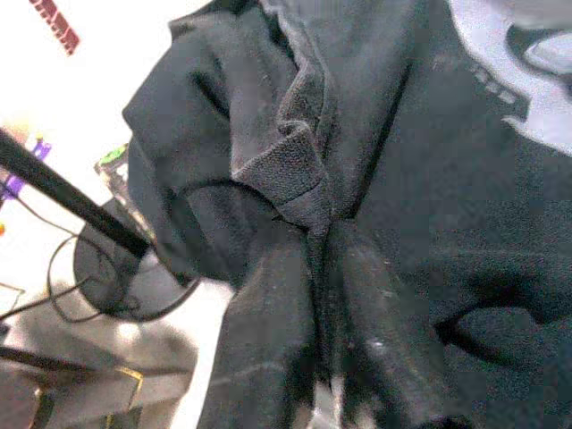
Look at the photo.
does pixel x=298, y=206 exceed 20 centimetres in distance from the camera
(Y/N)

N.

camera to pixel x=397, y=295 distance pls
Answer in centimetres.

6.3 centimetres.

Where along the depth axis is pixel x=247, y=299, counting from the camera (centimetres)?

6.3 centimetres.

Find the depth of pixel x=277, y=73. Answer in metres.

0.123 metres.

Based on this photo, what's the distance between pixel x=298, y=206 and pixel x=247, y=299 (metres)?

0.032 metres.

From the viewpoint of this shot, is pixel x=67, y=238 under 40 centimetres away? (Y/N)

N.

